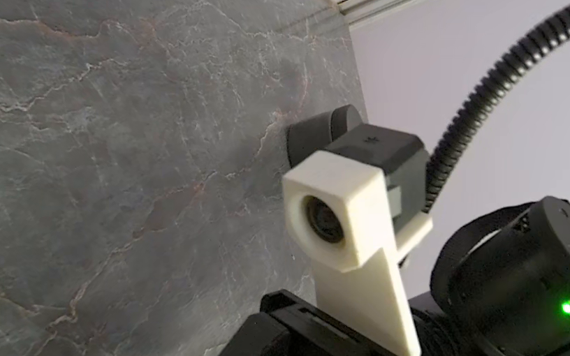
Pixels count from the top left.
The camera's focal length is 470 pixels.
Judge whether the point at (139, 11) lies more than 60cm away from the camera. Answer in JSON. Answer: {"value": false}
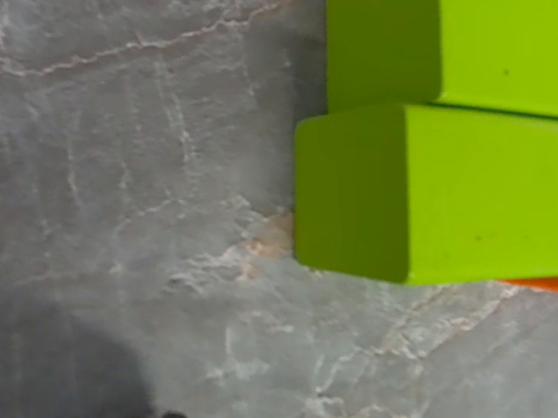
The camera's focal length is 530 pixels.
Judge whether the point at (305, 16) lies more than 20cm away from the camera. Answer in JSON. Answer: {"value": false}
